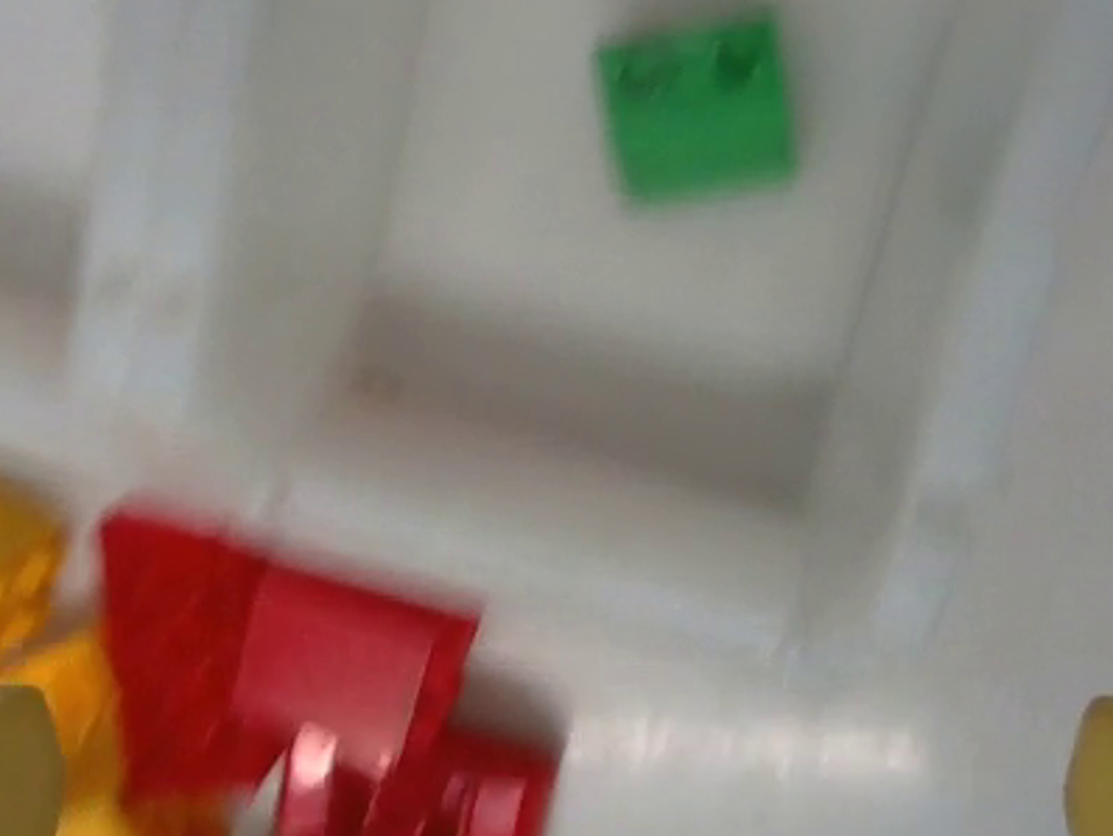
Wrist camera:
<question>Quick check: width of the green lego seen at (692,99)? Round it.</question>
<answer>0.03 m</answer>
